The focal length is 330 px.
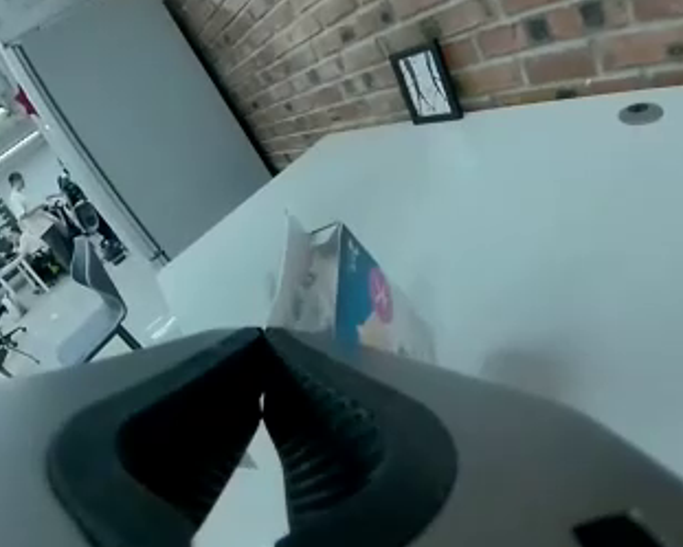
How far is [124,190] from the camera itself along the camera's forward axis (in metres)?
0.871

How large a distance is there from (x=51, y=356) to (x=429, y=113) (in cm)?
333.8

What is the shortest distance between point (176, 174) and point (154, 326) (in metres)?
1.488

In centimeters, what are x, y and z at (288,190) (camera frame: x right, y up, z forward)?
(-11.5, 18.3, 72.0)

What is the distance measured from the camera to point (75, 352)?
1.272m

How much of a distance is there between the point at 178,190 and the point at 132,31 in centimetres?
56.3

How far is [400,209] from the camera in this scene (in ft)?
1.540

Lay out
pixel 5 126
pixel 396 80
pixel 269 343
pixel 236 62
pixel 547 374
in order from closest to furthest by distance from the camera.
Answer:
pixel 269 343 → pixel 547 374 → pixel 396 80 → pixel 236 62 → pixel 5 126

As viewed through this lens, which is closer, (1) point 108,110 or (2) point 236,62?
(1) point 108,110

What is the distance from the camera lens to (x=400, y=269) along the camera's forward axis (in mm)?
388

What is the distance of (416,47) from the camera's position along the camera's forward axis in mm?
519

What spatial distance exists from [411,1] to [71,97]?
971mm

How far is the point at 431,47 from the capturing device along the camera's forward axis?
1.640 feet

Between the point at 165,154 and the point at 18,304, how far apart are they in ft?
15.622

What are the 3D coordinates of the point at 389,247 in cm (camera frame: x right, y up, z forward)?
(6.0, 3.1, 42.4)

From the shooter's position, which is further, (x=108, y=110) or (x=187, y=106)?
(x=187, y=106)

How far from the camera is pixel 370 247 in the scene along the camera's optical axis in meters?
0.444

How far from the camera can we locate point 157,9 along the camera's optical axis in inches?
29.55

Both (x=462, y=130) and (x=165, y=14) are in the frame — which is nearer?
(x=462, y=130)

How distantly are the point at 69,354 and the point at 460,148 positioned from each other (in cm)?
173.7

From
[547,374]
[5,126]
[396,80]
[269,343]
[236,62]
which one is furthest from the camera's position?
[5,126]

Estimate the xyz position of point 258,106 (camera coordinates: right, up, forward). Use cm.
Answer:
(-28.1, 57.3, 102.6)

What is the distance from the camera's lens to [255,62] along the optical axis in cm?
84.4
